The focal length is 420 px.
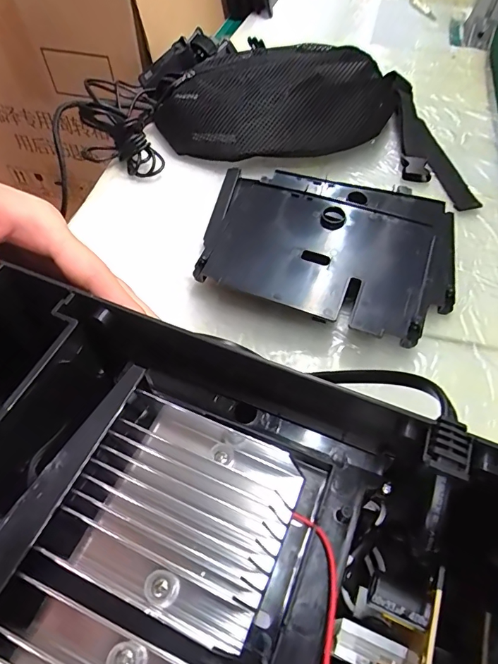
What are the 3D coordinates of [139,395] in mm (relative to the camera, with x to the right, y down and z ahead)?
(-46, 27, 174)

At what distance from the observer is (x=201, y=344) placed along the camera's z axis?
6.78 inches

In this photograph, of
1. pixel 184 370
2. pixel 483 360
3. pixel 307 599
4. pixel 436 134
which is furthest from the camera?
pixel 436 134

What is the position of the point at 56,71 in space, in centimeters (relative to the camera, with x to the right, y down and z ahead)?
(-28.3, -38.4, 61.1)

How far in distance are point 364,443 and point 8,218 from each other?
190 millimetres

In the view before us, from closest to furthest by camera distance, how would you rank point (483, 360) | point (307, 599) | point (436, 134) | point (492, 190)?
point (307, 599) < point (483, 360) < point (492, 190) < point (436, 134)

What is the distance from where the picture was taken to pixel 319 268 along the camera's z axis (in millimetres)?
330

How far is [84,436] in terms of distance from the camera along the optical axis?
6.11 inches

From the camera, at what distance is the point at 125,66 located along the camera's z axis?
22.60 inches

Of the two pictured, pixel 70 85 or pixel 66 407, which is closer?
pixel 66 407

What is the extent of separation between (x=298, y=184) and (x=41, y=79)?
494 millimetres

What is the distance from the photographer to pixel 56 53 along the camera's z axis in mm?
592

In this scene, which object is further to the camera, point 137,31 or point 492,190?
point 137,31

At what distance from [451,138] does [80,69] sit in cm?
52.1

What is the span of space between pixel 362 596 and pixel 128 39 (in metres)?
0.655

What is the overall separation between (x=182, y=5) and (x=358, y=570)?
88.3 centimetres

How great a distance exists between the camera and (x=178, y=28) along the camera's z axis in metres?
0.746

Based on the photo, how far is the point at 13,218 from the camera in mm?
193

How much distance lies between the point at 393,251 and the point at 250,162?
19.7 centimetres

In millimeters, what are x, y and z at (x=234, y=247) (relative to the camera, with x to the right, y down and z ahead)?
(-12, -71, 349)

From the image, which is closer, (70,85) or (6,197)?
(6,197)

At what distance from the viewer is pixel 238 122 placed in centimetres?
45.7

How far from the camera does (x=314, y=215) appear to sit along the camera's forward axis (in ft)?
1.184
